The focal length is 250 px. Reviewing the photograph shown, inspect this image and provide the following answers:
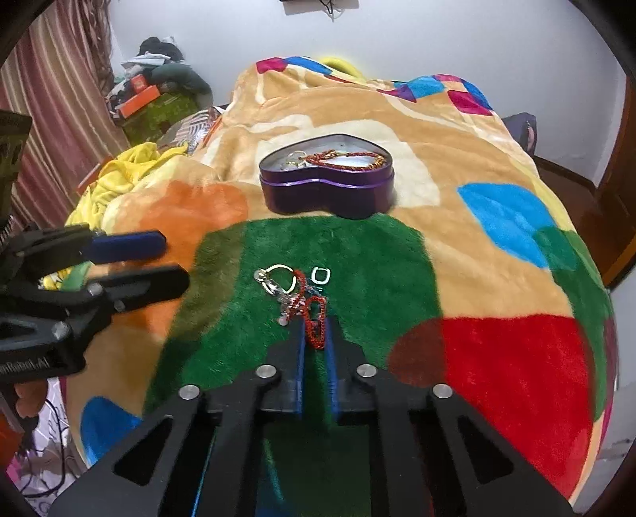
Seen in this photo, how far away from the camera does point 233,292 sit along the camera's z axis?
0.141 m

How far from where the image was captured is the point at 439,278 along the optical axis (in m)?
0.120

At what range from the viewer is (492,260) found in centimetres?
12.0

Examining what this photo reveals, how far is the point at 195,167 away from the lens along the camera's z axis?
209 millimetres

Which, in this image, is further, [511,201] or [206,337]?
[511,201]

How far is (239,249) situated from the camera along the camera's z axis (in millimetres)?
163

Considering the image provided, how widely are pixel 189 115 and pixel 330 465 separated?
1940 millimetres

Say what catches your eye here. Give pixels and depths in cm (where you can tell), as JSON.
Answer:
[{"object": "plush patchwork blanket", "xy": [497, 254], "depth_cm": 12.3}, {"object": "red beaded bracelet", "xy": [316, 317]}]

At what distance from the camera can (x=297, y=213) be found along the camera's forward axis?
0.177m

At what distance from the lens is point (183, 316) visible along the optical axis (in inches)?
5.05

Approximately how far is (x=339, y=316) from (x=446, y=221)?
101mm

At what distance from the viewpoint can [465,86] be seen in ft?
1.481

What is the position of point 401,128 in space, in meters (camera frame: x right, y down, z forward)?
(0.108, -0.158, 0.245)

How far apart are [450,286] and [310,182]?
0.356ft

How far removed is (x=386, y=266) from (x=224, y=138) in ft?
0.891

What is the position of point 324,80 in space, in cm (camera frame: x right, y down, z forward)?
(3.4, -44.0, 47.4)

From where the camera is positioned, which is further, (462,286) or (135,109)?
(135,109)
